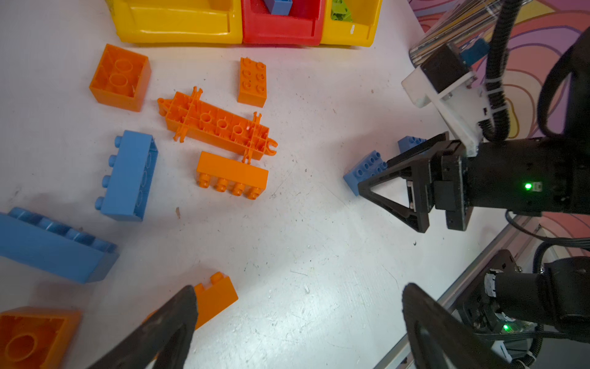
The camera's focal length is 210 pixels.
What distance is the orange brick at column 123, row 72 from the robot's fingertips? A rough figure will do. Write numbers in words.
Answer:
Nine inches.
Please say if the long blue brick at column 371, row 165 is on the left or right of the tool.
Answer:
Right.
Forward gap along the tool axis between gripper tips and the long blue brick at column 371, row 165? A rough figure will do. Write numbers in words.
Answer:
Eight inches.
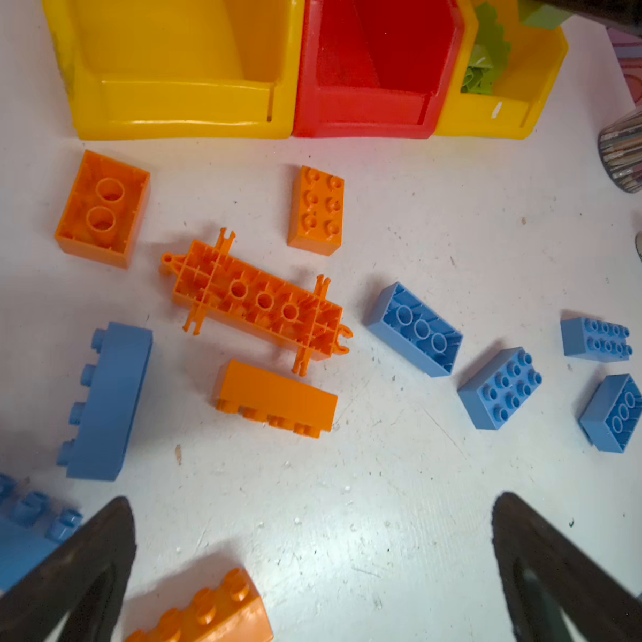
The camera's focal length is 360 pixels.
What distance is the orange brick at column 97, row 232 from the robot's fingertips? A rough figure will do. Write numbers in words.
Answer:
Six inches.
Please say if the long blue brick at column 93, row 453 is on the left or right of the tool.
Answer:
Left.
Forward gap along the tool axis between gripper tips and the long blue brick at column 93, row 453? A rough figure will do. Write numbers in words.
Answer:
Two inches.
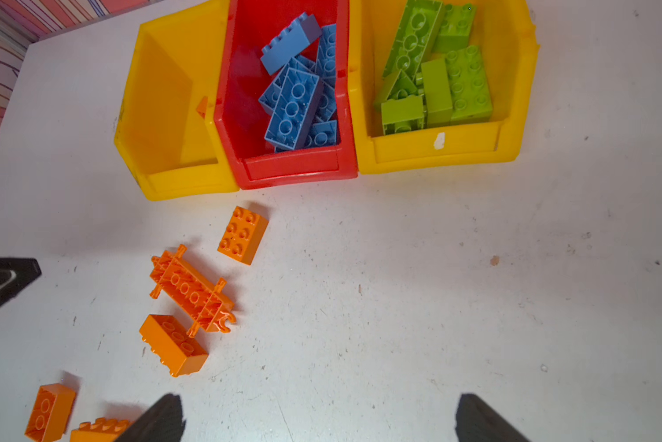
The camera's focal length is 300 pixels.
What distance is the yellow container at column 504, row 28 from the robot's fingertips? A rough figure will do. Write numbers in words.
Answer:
Ten inches.
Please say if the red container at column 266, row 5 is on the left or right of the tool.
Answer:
Left.
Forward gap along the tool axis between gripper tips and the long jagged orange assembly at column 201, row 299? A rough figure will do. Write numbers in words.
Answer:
Seven inches.
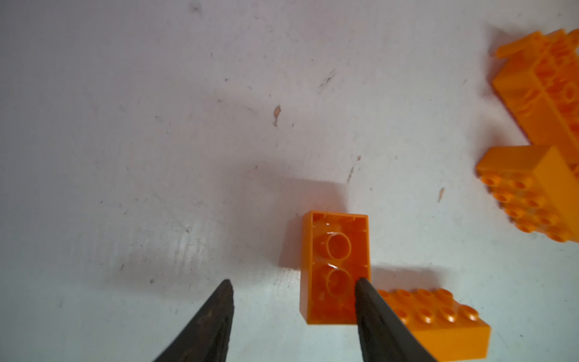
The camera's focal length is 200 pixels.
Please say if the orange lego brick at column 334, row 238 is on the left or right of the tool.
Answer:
Right.
